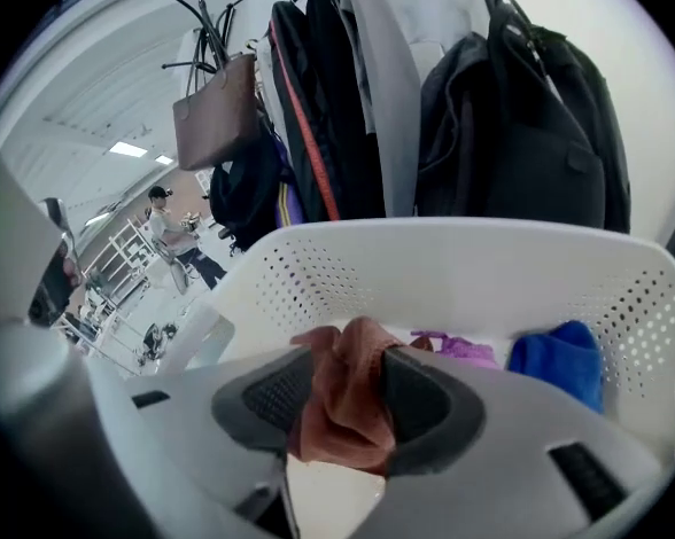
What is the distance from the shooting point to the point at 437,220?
0.091 metres

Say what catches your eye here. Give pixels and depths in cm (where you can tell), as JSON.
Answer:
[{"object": "blue towel", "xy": [560, 357]}, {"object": "purple towel", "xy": [456, 346]}, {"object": "brown towel", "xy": [346, 403]}, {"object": "person", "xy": [170, 231]}, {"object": "white perforated basket", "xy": [441, 278], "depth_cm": 11.5}]

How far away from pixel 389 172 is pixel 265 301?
266mm

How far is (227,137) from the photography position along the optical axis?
1.104 ft

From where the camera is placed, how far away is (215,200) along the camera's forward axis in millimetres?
468

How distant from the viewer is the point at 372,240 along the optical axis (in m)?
0.119

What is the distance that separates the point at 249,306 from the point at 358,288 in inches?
3.94

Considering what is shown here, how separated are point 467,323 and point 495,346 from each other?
4.9 centimetres

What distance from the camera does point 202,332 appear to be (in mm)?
107

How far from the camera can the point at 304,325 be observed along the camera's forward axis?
0.643ft

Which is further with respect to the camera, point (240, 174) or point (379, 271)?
point (240, 174)

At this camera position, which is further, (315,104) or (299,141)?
(299,141)

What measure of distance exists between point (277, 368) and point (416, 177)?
1.143ft

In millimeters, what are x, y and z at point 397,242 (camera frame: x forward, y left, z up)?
(111, -40, 18)

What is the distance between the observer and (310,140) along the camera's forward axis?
33.0 centimetres

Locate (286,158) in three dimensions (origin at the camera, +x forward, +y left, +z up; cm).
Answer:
(45.6, 15.7, 33.0)

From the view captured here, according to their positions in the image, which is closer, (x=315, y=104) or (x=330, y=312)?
(x=330, y=312)

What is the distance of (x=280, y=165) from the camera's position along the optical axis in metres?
0.460
